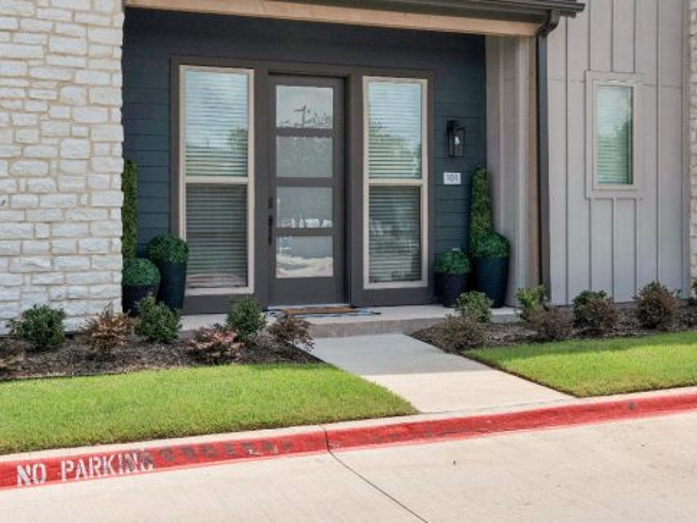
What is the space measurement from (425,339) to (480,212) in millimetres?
2369

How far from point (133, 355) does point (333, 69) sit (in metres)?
4.12

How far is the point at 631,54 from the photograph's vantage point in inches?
454

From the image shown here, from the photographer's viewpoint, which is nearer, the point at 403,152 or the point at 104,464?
the point at 104,464

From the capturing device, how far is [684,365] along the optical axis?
8050 millimetres

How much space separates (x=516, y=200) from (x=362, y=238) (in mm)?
1706

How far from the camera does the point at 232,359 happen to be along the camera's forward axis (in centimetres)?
826

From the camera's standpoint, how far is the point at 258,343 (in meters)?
8.85

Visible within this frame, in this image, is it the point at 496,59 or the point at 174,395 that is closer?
the point at 174,395

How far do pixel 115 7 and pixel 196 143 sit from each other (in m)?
1.91

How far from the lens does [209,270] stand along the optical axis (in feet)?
35.2

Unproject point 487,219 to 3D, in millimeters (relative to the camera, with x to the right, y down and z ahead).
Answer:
(1540, -464, 11475)

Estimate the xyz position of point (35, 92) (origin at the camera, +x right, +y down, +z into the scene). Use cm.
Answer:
(-264, -142, 880)

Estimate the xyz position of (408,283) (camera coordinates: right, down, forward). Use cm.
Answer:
(66, 23, 1148)

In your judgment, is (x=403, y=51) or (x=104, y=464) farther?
(x=403, y=51)

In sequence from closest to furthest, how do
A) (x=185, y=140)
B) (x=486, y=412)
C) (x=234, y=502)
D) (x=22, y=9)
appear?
(x=234, y=502) < (x=486, y=412) < (x=22, y=9) < (x=185, y=140)

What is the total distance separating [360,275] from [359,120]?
168cm

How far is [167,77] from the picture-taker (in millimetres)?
10381

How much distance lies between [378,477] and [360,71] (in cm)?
627

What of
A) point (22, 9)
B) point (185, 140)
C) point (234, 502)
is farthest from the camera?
point (185, 140)

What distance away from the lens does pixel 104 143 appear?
9025 millimetres

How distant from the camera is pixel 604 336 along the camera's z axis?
31.6ft

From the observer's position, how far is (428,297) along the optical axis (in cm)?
1148
